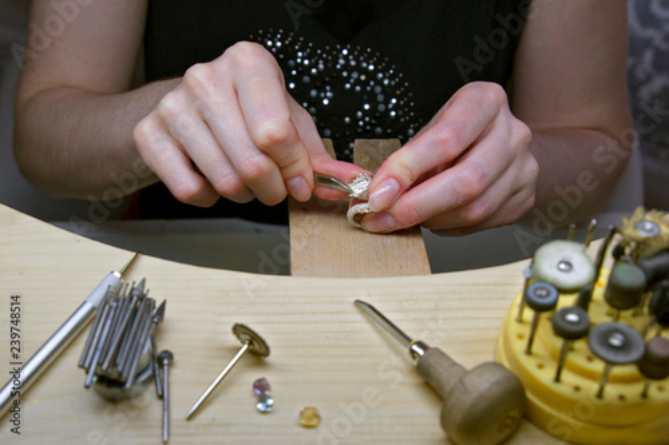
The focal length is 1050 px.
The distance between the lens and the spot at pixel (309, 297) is 51.4 cm.
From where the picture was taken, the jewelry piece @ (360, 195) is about 57.3 cm away.
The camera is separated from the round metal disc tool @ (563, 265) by 45.6 cm.
